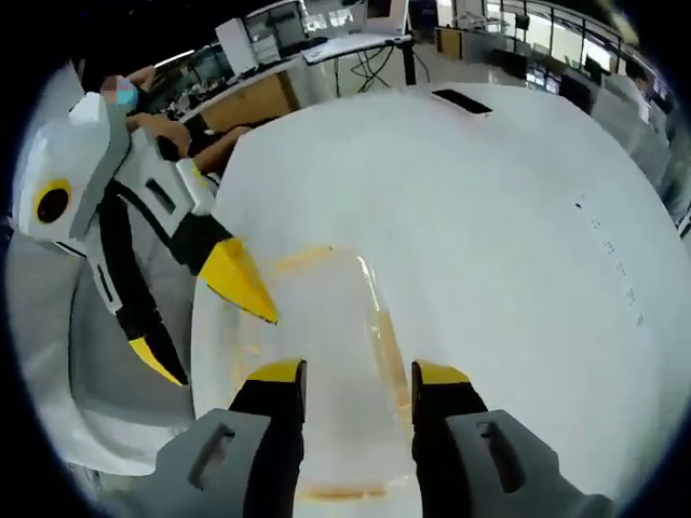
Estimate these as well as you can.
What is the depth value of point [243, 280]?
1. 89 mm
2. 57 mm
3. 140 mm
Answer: 1
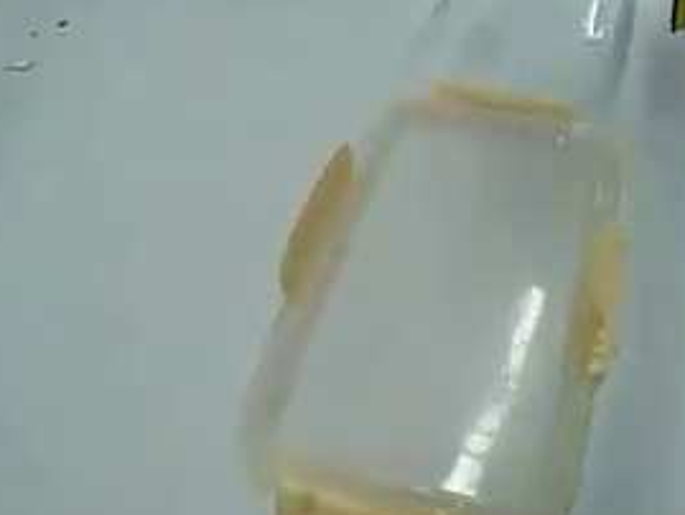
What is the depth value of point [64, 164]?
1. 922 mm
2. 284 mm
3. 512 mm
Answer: 2
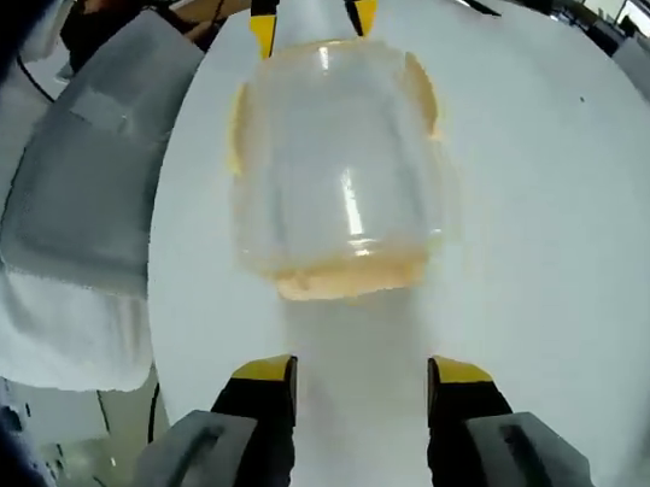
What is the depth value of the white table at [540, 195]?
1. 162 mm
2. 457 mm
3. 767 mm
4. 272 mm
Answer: 1
